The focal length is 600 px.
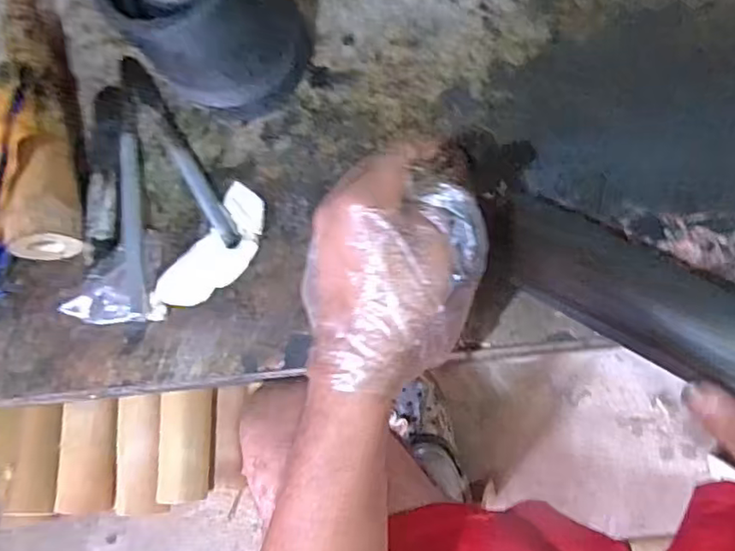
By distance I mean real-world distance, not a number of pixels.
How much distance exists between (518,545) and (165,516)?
0.742 metres

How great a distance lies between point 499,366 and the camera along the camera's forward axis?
914 mm

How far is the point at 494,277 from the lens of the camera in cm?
39.7

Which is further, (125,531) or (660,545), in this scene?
(125,531)

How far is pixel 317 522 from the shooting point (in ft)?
0.969

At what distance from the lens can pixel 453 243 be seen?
31.2 cm

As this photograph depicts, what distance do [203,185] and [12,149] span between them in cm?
12.4

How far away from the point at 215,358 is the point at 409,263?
21.4cm

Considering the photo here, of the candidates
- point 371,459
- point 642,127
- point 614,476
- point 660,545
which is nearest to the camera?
point 371,459

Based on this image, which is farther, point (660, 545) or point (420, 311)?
point (660, 545)

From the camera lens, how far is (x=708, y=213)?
1.227 feet

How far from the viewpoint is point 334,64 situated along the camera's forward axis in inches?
19.12

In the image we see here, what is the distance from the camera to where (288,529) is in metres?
0.305

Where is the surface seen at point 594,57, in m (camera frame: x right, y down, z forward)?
(0.162, -0.152, 0.424)

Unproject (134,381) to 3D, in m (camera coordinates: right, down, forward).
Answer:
(-0.172, 0.083, 0.481)

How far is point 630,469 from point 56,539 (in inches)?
37.94

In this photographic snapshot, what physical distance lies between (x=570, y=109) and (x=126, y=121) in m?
0.341

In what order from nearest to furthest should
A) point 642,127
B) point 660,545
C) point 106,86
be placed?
point 642,127, point 660,545, point 106,86

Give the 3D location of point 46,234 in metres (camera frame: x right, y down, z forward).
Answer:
(-0.231, -0.025, 0.494)

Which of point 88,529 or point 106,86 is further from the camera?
point 88,529

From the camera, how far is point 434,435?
32.74 inches

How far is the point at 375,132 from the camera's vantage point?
0.464 metres

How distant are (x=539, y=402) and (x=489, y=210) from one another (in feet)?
1.828
